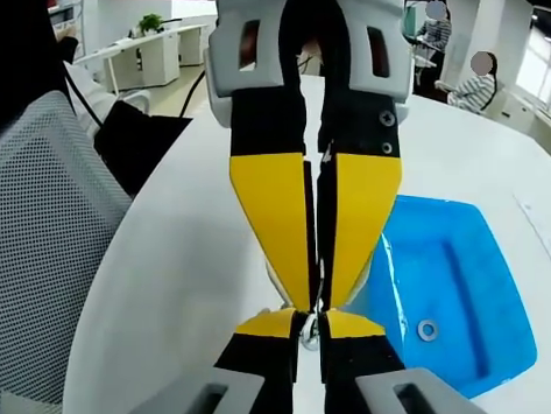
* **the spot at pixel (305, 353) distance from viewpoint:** 5.9 inches.
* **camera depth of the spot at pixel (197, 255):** 8.1 inches.
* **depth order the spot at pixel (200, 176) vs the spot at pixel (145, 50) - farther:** The spot at pixel (145, 50).
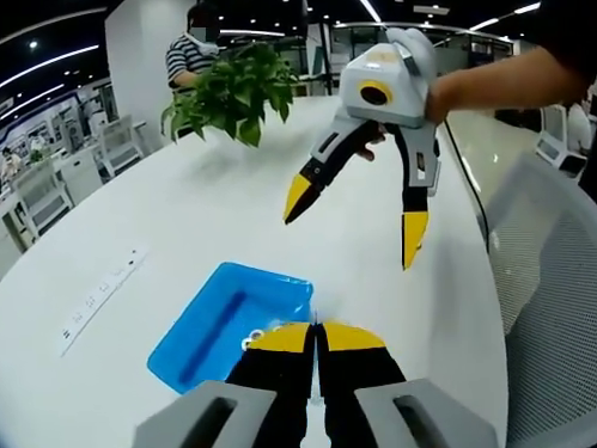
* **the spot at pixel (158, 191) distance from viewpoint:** 25.1 inches.
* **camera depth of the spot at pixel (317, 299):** 12.2 inches.
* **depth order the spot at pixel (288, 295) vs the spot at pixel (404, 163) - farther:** The spot at pixel (288, 295).
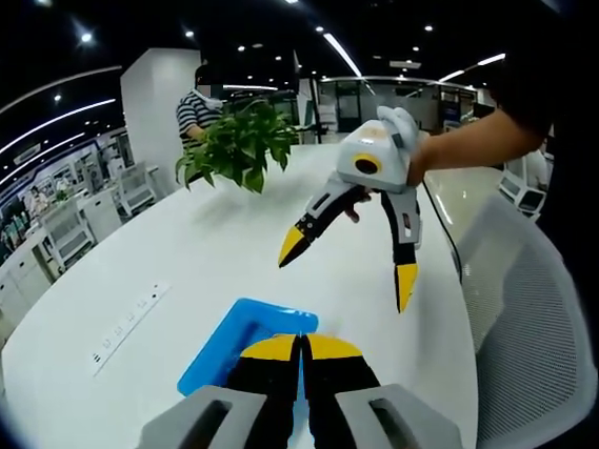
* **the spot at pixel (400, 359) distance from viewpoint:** 9.2 inches.
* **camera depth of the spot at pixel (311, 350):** 3.5 inches.
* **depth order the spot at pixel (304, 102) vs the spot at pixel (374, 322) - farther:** The spot at pixel (304, 102).
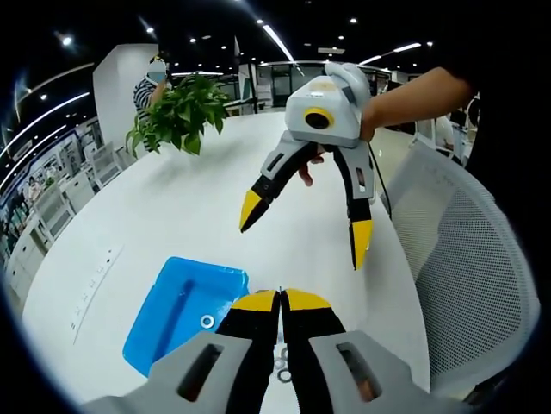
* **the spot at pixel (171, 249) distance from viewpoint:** 11.6 inches.
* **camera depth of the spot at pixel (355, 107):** 5.8 inches.
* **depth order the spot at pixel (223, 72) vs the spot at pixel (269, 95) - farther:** The spot at pixel (269, 95).
